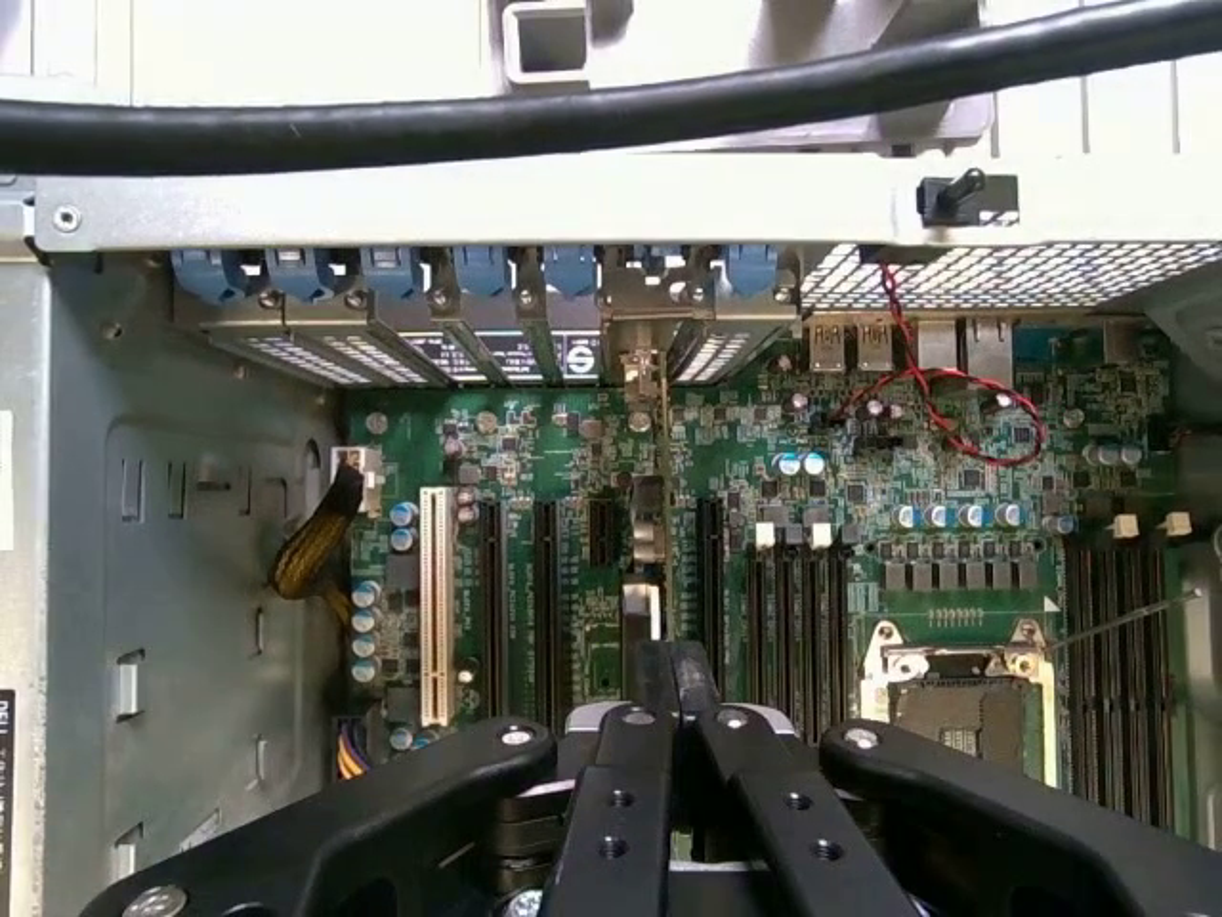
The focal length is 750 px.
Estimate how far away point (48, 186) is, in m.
0.133
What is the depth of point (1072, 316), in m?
0.268
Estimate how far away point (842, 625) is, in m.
0.282
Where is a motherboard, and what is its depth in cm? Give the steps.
Pixel: (778, 516)
Opposite edges: (352, 565), (1175, 577)
Apparent size = √((1175 - 352)² + (577 - 565)²) = 823 px
Actual size ≈ 31.8 cm
Depth = focal length · actual size / apparent size = 750 · 31.8 / 823 = 29.0 cm
